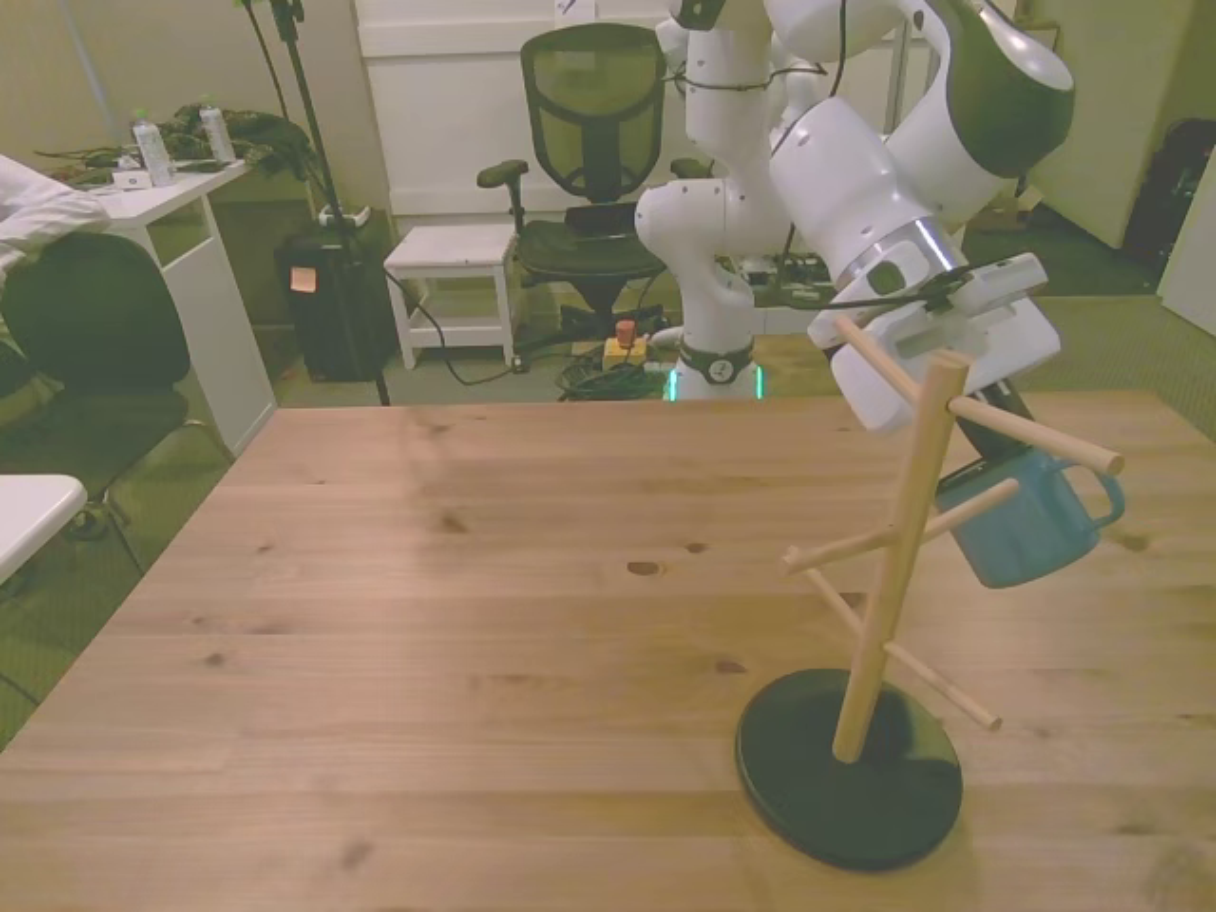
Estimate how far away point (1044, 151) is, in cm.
53.6
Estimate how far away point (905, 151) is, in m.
0.585
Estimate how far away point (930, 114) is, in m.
0.561
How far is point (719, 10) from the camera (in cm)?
81.4
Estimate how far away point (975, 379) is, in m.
0.529
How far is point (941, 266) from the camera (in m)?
0.530
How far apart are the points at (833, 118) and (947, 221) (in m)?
0.127
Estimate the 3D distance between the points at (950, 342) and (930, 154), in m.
0.150
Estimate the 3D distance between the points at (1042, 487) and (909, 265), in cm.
18.0
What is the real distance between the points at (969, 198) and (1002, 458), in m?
0.206
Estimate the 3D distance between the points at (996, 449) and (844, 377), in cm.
12.2
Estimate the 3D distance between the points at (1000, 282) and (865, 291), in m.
0.154
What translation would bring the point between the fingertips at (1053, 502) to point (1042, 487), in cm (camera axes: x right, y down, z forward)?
-1.3, -1.1, -0.8
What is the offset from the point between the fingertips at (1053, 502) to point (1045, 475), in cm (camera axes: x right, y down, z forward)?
-1.0, -1.9, -0.7
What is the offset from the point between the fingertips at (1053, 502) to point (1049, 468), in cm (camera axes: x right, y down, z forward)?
-0.4, -2.4, -0.3
